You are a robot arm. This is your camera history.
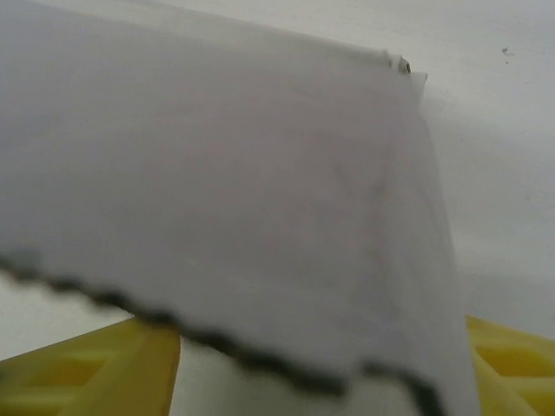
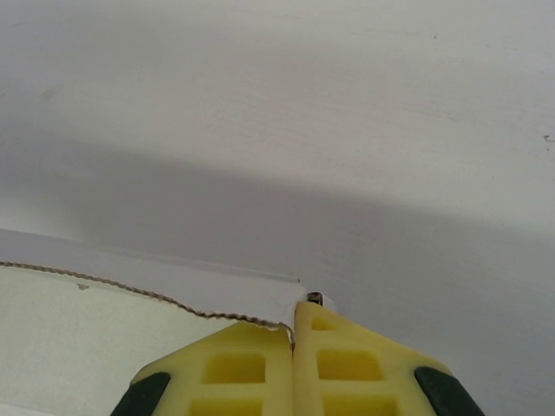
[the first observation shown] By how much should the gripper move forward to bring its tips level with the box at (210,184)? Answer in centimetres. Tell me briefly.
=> The box at (210,184): 4.3 centimeters.
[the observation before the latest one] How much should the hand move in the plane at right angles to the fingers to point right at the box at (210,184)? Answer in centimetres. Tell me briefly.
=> 2.4 centimeters to the left and 1.4 centimeters up.
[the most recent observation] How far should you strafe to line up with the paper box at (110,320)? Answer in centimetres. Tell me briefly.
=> My estimate is 9.4 centimeters to the left.
